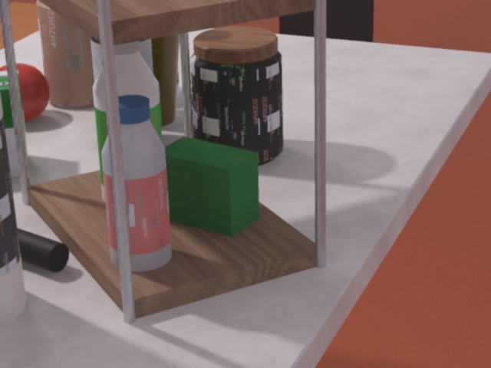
Give the depth of the bottle near (140, 188) relative to the camera. A rough figure will do.

~33 inches

From this vantage point, how far off is the point at (308, 90)? A rough figure will do.

~51 inches

camera to the jar near (238, 90) distance pls
A rough figure will do.

~42 inches

